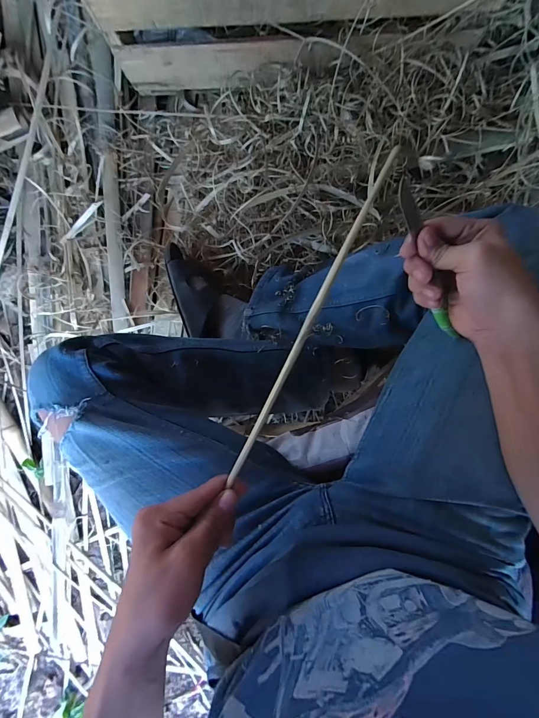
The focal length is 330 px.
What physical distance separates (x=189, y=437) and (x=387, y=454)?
23.2 centimetres

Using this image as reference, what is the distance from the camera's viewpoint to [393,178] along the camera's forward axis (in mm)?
531

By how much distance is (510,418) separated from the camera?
0.30 m

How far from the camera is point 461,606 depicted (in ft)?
0.76

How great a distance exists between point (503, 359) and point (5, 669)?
48.94 inches

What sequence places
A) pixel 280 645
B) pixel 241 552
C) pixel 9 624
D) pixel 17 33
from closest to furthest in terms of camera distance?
1. pixel 280 645
2. pixel 241 552
3. pixel 17 33
4. pixel 9 624

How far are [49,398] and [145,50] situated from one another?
56.9cm

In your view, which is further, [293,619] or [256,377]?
[256,377]

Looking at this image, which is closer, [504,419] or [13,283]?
[504,419]

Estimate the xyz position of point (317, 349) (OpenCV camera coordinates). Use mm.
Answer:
(77, -15, 540)

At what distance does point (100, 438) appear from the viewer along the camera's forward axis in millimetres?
396

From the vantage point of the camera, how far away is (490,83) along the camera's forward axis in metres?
0.54

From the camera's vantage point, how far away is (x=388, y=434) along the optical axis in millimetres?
373

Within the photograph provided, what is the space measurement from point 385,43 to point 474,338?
1.576 feet

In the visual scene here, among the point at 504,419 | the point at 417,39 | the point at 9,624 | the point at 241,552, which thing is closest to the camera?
the point at 504,419

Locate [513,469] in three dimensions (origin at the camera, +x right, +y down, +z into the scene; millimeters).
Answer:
(231, 105, 315)

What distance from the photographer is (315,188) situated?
543 mm

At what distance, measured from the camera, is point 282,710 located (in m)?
0.21

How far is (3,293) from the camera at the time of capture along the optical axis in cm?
67.6

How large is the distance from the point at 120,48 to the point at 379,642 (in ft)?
2.68

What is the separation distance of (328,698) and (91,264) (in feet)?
2.40

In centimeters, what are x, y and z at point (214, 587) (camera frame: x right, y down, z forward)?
(-5.9, 24.5, 35.6)

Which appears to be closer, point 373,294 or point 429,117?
point 373,294
